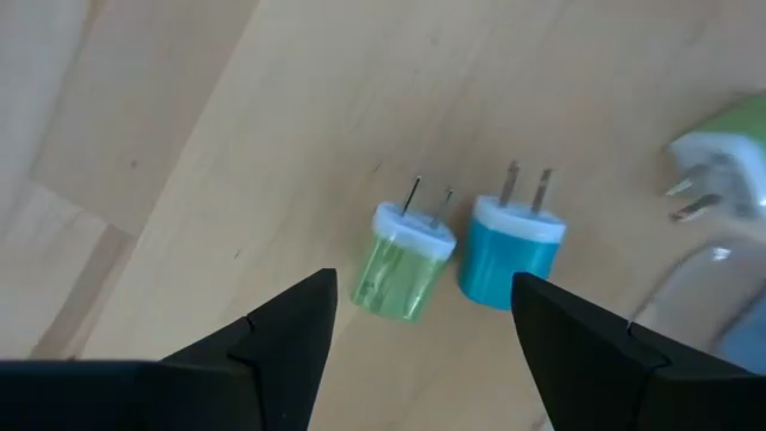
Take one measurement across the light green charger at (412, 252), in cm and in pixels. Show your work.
Real span ~ 2.7 cm
Endpoints: (374, 236), (444, 266)
Span in pixels = sqrt((444 - 374)**2 + (266 - 236)**2) = 76 px
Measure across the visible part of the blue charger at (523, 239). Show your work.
Real span ~ 3.2 cm
Endpoints: (469, 227), (559, 247)
Span in pixels = sqrt((559 - 469)**2 + (247 - 227)**2) = 92 px
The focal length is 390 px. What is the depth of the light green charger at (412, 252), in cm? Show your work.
Depth = focal length * real span / span in pixels = 390 * 2.7 / 76 = 13.9 cm
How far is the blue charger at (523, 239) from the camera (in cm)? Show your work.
Depth = focal length * real span / span in pixels = 390 * 3.2 / 92 = 13.6 cm
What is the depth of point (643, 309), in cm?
17.0
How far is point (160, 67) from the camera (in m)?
0.143
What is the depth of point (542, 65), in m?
0.143
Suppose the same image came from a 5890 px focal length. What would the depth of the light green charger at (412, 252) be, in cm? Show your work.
Depth = focal length * real span / span in pixels = 5890 * 2.7 / 76 = 209.3 cm
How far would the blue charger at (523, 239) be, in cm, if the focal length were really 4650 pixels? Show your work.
Depth = focal length * real span / span in pixels = 4650 * 3.2 / 92 = 161.7 cm
